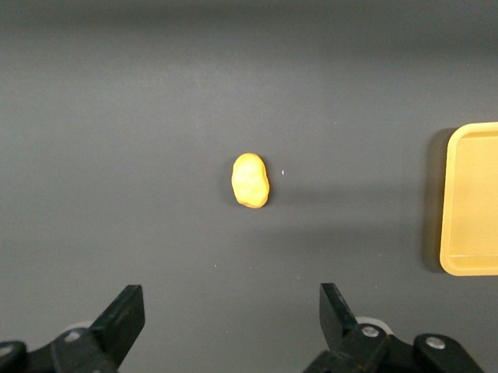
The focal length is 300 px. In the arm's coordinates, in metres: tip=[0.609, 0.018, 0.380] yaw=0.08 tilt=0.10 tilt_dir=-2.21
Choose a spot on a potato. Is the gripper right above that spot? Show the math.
Potato: pixel (250, 181)
Where the gripper would land: (258, 195)
Gap right in the image ≈ -0.011 m
Gap up in the image ≈ 0.023 m
Image right, in the arm's axes = (cos(yaw), sin(yaw)) = (cos(0.08), sin(0.08)) = (0.997, 0.080)
Image up, in the arm's axes = (-sin(yaw), cos(yaw)) = (-0.080, 0.997)
Move = gap right × image right + gap up × image up = -0.011 × (0.997, 0.080) + 0.023 × (-0.080, 0.997) = (-0.013, 0.022) m
Goal = tip + move = (0.609, 0.018) + (-0.013, 0.022) = (0.596, 0.040) m
Length of the move = √((-0.013)² + 0.022²) = 0.026 m
Lined up (within 0.02 m)? 0.026 ≥ 0.02, so no
